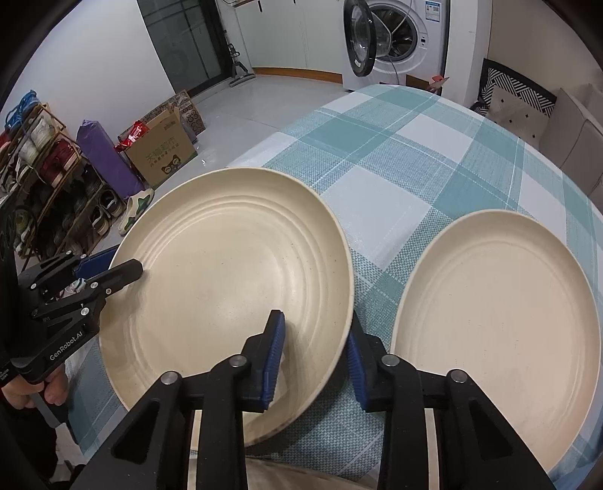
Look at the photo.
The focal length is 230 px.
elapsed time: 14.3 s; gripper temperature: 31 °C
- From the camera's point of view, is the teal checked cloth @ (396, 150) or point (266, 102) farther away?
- point (266, 102)
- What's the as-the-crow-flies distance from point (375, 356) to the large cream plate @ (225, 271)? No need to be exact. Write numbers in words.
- eleven centimetres
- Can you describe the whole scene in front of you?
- I'm gripping a cream plate above a table covered with a blue-green and white checked cloth, with more plates nearby. Another gripper is visible at the left, with a person's hand near it. In the background there are shoes on a rack, a cardboard box and a washing machine with its door open.
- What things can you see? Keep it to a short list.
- Plates, checked tablecloth, grippers, hand, shoes, rack, cardboard box, washing machine
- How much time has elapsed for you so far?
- 14.3 seconds have elapsed.
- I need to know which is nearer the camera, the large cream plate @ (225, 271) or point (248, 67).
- the large cream plate @ (225, 271)
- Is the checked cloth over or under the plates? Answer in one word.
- Under
